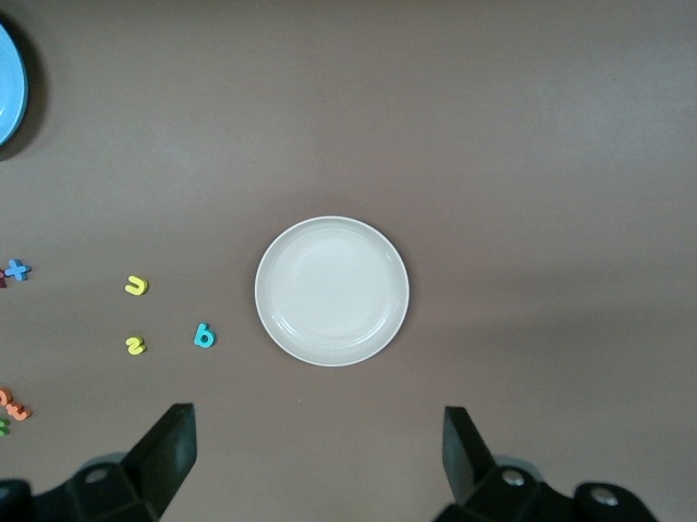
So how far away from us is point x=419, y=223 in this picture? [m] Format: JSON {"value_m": 0.551}
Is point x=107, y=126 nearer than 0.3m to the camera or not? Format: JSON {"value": false}
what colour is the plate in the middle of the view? white
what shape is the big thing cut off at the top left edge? round, like a disc
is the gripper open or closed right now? open
